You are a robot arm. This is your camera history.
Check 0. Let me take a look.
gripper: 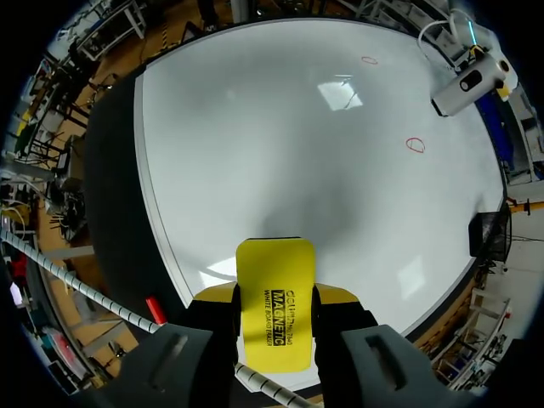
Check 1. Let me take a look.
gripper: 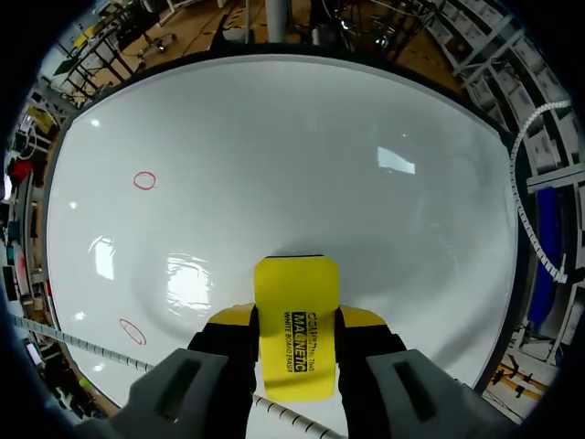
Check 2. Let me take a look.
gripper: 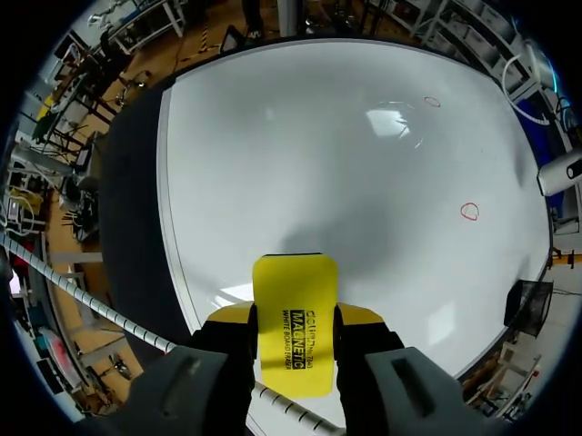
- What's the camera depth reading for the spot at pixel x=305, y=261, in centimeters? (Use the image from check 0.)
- 9.7 centimeters.
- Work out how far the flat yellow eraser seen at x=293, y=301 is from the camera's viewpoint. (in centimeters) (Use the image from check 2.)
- 9.3 centimeters.
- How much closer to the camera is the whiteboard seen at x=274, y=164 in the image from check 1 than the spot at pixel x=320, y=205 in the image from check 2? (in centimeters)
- 2.7 centimeters.
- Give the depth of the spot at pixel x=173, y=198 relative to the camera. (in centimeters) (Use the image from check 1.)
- 13.9 centimeters.
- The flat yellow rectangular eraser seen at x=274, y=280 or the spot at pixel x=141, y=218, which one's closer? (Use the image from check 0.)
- The flat yellow rectangular eraser seen at x=274, y=280.
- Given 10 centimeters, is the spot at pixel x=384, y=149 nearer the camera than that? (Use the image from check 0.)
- No.
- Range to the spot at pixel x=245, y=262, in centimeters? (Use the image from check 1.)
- 13.8 centimeters.
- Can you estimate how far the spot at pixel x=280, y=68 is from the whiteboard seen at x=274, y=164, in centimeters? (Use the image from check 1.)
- 11.3 centimeters.
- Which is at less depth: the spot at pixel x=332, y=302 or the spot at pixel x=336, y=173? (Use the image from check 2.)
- The spot at pixel x=332, y=302.
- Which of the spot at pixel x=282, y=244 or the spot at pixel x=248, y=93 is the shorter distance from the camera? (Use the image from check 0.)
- The spot at pixel x=282, y=244.
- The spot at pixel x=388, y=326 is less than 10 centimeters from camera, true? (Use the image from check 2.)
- No.
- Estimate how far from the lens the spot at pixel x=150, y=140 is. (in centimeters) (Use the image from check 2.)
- 18.3 centimeters.
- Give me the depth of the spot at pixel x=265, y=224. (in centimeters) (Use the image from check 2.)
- 16.9 centimeters.
